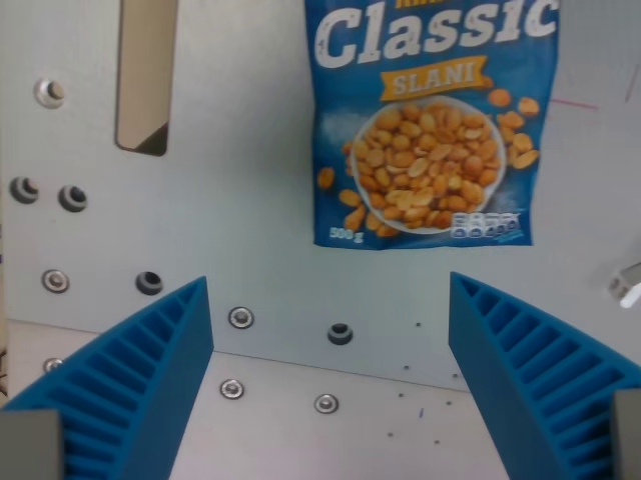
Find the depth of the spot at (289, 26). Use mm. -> approximately 349mm
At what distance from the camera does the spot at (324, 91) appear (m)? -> approximately 0.340m
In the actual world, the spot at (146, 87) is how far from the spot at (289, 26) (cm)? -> approximately 9.2cm
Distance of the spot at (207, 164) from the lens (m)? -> approximately 0.381m
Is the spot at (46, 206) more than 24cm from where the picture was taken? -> yes
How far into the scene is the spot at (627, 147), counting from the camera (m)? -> approximately 0.378m
